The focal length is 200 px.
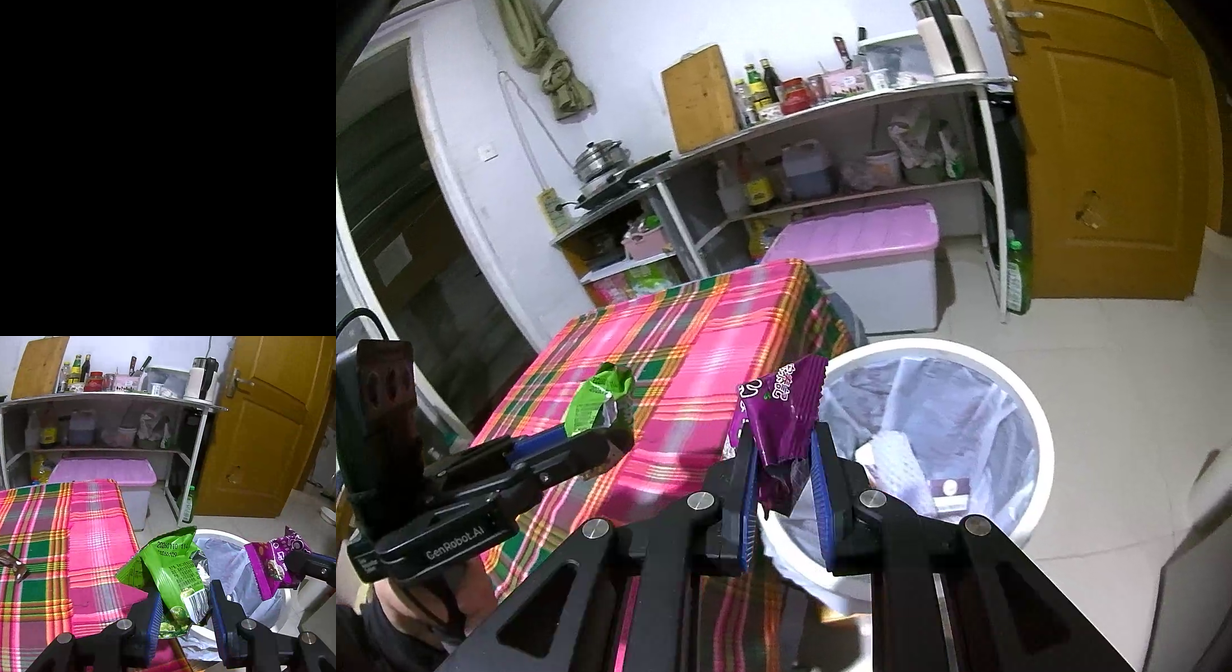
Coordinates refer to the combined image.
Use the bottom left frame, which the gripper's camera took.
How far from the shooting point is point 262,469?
1272mm

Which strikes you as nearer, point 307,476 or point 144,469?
point 144,469

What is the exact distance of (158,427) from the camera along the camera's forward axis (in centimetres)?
115.5

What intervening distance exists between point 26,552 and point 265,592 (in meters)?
0.312

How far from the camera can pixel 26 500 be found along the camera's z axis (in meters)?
0.351

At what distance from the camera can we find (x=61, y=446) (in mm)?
1068

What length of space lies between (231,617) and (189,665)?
13.0 cm

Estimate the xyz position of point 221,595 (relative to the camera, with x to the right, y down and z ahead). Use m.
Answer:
(0.028, 0.047, 0.094)

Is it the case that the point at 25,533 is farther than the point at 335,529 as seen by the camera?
No

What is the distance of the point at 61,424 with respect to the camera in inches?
40.34

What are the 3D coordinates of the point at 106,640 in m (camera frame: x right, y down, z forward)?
(-0.026, 0.052, 0.063)

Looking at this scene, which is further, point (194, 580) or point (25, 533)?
point (25, 533)

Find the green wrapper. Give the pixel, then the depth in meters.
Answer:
(177,579), 0.107 meters

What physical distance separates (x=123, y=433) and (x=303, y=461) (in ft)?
4.335

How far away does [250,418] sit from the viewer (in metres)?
1.057

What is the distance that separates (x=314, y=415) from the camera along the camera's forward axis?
1084 mm

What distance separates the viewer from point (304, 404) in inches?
40.64

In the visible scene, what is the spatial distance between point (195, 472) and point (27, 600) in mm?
1153
